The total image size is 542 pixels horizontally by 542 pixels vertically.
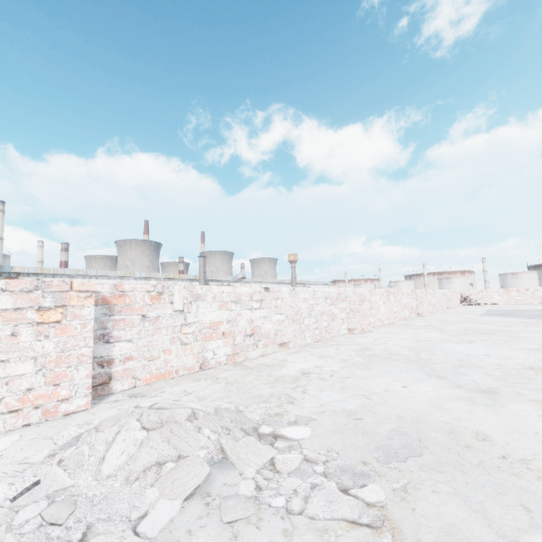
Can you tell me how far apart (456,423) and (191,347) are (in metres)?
1.99

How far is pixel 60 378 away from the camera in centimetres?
160

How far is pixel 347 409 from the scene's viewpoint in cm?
155

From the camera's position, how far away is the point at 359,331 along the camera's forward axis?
4.61m

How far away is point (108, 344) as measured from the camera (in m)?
1.98

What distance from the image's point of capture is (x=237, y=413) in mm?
1291

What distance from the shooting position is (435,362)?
253cm

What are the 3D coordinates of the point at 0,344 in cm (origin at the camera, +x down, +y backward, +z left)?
(39, -143, 143)

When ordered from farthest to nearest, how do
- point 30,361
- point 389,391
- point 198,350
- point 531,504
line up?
point 198,350
point 389,391
point 30,361
point 531,504

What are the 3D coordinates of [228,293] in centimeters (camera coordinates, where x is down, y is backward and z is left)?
(24, -285, 45)

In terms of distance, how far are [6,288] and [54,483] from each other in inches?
41.7

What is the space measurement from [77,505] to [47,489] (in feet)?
0.60

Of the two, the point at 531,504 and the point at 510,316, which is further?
the point at 510,316

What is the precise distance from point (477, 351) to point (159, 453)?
131 inches

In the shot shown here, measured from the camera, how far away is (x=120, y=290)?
208cm

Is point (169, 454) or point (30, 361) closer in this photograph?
point (169, 454)

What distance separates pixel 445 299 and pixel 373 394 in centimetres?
1165

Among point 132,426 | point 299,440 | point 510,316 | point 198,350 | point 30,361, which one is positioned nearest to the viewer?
point 132,426

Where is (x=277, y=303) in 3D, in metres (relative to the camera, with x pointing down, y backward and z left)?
(0.41, -3.41, -0.08)

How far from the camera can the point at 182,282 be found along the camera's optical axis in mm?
23906

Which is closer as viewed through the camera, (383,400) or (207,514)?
(207,514)

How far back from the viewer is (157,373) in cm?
222

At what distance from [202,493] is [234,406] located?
75 cm
